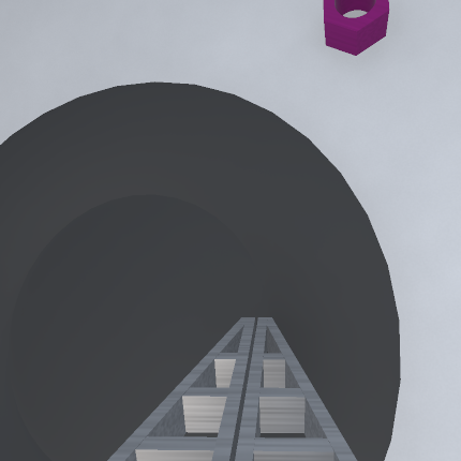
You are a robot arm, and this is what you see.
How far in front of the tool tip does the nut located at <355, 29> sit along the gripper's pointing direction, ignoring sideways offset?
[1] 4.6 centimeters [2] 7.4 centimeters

1

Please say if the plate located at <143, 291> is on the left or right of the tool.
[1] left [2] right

1

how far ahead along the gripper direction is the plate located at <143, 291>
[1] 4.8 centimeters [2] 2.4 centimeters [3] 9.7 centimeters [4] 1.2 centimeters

2

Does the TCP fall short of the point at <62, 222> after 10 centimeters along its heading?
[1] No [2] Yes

1

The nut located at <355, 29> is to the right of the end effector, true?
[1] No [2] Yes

2

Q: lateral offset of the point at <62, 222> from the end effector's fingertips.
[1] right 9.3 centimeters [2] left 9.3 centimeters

2

